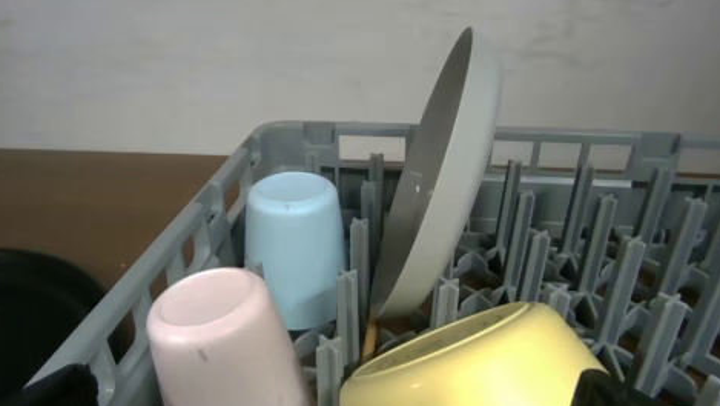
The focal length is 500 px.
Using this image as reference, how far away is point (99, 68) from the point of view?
61.5cm

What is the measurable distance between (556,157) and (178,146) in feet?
1.516

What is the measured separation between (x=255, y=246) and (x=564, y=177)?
271mm

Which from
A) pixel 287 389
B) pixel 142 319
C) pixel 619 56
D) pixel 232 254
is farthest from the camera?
pixel 619 56

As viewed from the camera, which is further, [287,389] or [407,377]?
[287,389]

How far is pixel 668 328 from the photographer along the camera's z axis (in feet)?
0.840

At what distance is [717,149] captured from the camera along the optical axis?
1.466 ft

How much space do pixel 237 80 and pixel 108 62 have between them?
17.0cm

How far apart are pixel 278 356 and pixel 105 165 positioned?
0.511m

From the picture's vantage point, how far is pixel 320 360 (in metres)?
0.221

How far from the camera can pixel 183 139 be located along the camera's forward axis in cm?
64.7

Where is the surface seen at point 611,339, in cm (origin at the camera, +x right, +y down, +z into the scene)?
(16.2, 8.8, 32.8)

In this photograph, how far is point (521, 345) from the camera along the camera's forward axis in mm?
178

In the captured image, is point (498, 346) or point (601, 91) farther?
point (601, 91)

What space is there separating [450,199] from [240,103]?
1.474ft

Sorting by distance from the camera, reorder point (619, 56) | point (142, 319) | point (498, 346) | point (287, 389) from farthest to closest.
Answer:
point (619, 56) > point (142, 319) > point (287, 389) > point (498, 346)

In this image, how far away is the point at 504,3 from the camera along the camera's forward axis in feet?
1.749

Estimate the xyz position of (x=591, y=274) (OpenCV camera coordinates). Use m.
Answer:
(0.169, 0.052, 0.373)

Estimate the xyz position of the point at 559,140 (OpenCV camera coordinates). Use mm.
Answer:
(169, -53, 434)

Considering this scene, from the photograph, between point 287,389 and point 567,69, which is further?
point 567,69

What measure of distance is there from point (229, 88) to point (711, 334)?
52.7 cm

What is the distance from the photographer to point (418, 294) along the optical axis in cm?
24.9

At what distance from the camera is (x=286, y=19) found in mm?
564
